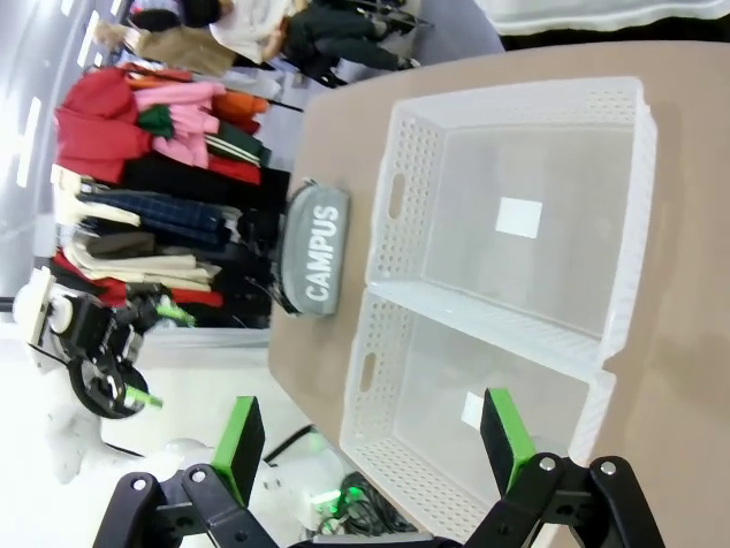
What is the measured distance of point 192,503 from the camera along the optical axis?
84mm

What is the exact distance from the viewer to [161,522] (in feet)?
0.275

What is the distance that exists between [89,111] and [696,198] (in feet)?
5.832

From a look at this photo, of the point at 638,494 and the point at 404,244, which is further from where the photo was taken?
the point at 404,244

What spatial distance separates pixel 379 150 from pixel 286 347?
0.435 metres

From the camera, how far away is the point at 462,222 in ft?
1.499

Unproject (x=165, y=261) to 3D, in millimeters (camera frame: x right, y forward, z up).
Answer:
(-867, 1674, 55)

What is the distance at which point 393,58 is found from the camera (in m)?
1.786

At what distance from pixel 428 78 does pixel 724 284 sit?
432mm

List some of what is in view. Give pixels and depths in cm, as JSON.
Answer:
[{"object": "pouch", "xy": [313, 251], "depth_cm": 65.1}]

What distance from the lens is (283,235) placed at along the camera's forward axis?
63.3 centimetres

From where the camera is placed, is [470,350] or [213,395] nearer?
[470,350]

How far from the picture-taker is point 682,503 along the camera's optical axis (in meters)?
0.226

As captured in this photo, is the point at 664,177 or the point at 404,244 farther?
the point at 404,244

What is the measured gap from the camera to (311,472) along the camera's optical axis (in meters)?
0.817

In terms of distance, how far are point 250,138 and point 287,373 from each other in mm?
1179

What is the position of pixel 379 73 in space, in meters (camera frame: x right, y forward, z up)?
(0.076, 2.046, 1.068)

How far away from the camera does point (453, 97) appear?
37.8 cm
